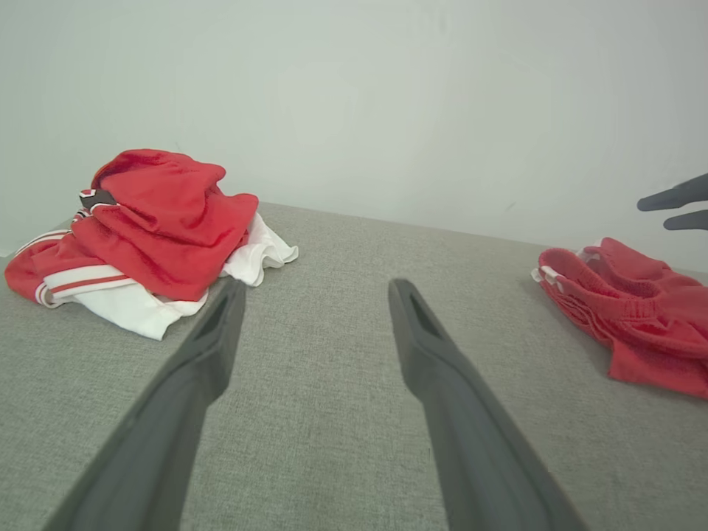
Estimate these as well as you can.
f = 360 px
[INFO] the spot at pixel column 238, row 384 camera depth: 21.3 centimetres
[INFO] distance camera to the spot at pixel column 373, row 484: 18.1 centimetres
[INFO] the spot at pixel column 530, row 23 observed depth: 52.8 centimetres
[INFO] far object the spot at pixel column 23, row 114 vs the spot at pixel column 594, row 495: the spot at pixel column 23, row 114
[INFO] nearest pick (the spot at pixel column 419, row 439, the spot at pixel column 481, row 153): the spot at pixel column 419, row 439
